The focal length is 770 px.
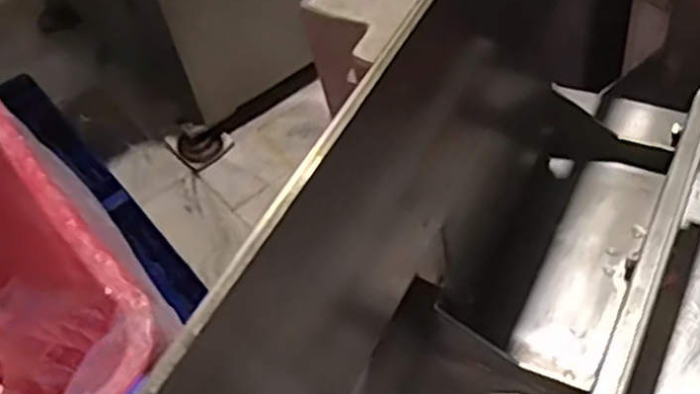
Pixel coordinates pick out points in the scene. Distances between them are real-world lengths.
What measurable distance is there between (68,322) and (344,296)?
19.7 centimetres

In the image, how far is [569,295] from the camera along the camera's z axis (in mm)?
579

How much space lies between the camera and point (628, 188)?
0.627m

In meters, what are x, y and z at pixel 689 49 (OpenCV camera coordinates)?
(0.356, -0.154, 0.771)

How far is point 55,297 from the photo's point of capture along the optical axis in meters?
0.543

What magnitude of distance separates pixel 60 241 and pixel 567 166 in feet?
1.306

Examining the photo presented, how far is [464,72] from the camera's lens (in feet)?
2.192

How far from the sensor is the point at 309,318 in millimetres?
594

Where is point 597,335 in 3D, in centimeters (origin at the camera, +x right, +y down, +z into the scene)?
(18.4, 10.2, 55.9)

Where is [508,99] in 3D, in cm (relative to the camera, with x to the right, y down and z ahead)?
(14.6, -8.9, 68.5)

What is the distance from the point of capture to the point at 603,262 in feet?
1.927

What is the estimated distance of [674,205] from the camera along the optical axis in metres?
0.574

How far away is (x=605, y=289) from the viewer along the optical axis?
575 mm

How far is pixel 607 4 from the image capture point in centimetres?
83.2

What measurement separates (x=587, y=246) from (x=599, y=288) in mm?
38
